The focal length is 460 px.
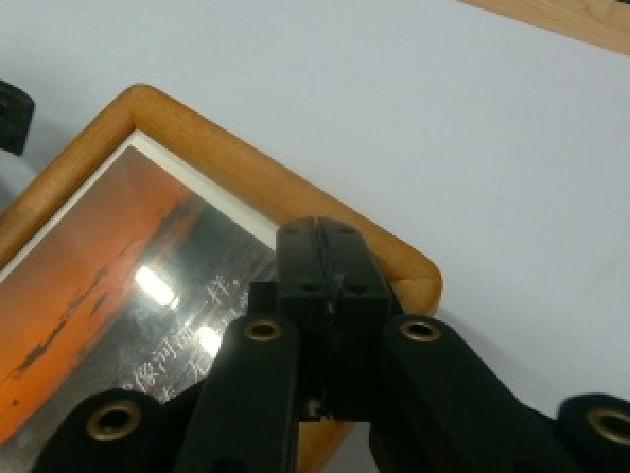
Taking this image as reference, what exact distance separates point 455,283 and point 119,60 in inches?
8.86

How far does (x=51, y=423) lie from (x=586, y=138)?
0.770ft

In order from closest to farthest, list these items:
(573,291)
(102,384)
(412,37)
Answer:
(102,384), (573,291), (412,37)

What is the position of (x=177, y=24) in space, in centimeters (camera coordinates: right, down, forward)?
(-8.8, -13.5, 28.5)

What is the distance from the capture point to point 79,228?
134 mm

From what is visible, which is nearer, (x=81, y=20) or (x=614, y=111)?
(x=614, y=111)

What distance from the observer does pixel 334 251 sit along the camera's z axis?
8.9cm

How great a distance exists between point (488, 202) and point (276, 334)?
151 mm

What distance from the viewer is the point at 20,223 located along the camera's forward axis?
0.440 ft

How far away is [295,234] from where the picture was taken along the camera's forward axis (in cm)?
9.6

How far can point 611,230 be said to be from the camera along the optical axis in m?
0.189

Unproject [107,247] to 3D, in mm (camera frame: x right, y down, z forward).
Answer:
(-61, 3, 130)

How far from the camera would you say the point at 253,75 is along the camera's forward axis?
0.252 m

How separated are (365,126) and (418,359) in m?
0.173

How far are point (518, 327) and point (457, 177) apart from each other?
0.231 feet

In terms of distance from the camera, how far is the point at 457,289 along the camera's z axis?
0.174 meters

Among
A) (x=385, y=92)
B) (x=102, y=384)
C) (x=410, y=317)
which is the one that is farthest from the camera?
(x=385, y=92)

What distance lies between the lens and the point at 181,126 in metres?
0.136

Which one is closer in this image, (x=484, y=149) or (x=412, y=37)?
(x=484, y=149)

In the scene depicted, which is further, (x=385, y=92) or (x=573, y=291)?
(x=385, y=92)

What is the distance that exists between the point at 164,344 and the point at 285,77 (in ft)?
0.585

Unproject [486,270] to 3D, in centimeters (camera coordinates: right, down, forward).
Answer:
(6.3, 1.3, 17.9)

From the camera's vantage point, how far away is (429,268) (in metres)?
0.090
